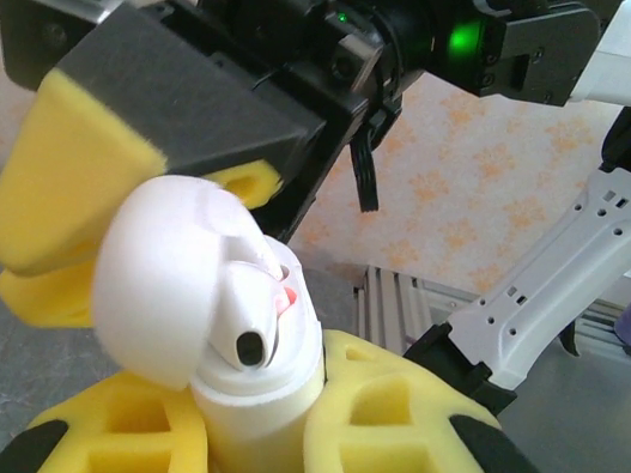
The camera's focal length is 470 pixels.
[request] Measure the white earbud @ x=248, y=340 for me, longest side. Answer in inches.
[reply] Roughly 0.5 inches at its longest.
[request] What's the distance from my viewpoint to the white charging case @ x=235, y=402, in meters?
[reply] That's 0.061 meters.
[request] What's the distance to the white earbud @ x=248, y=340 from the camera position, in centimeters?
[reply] Around 6.2 centimeters.
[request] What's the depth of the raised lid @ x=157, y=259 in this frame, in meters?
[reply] 0.062 meters or so.
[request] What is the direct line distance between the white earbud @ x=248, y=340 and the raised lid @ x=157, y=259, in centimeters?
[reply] It's about 1.6 centimeters.
